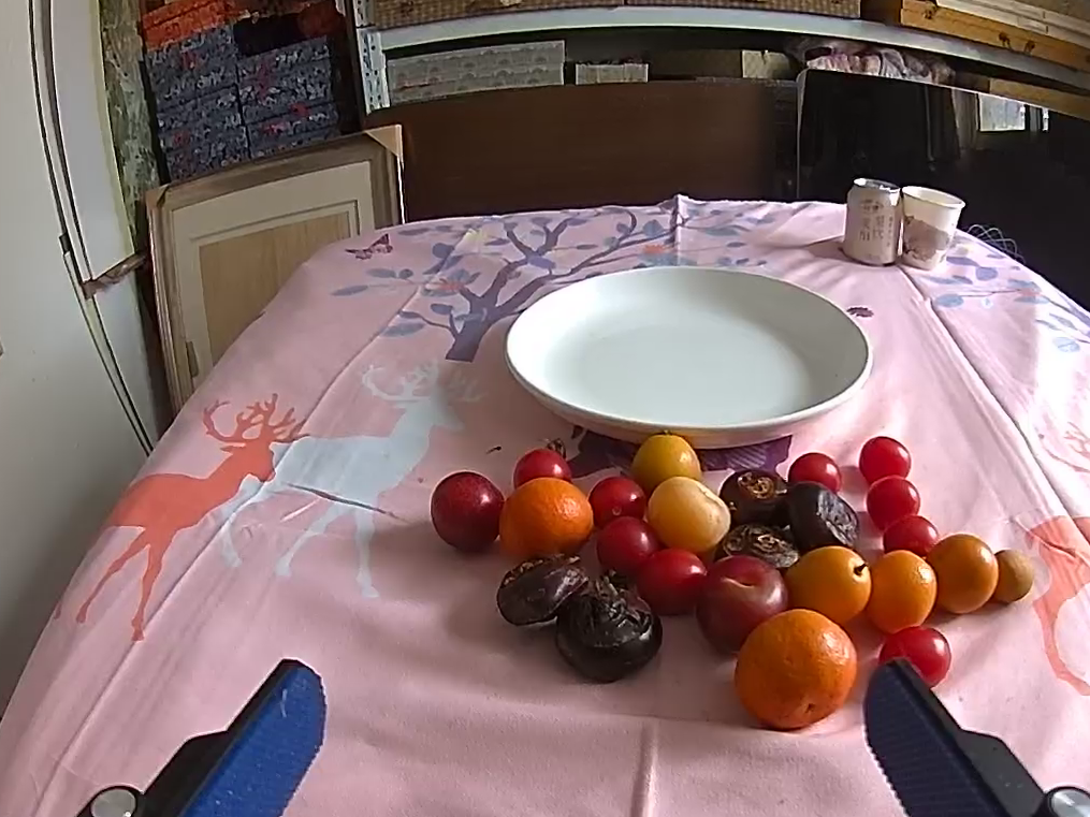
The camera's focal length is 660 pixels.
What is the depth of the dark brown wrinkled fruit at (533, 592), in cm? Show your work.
Real size ≈ 4.0 cm
Edges: (506, 620), (570, 556)
Size in the image = sqrt((570 - 506)^2 + (620 - 556)^2) = 91 px
Depth = focal length * real size / size in the image = 660 * 4.0 / 91 = 29.0 cm
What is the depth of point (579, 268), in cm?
67.8
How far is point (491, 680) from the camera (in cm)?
27.2
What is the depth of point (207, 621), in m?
0.289
